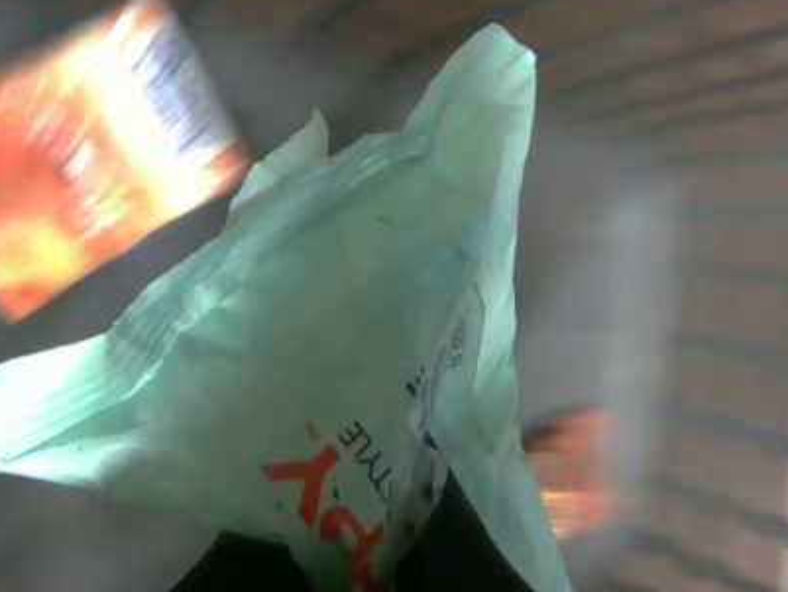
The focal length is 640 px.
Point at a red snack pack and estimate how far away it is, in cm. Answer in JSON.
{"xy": [54, 160], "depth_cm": 16.0}
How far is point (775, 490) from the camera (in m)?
0.269
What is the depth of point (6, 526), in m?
0.183
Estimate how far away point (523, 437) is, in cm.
28.4
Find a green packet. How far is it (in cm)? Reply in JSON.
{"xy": [289, 388], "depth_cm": 7.1}
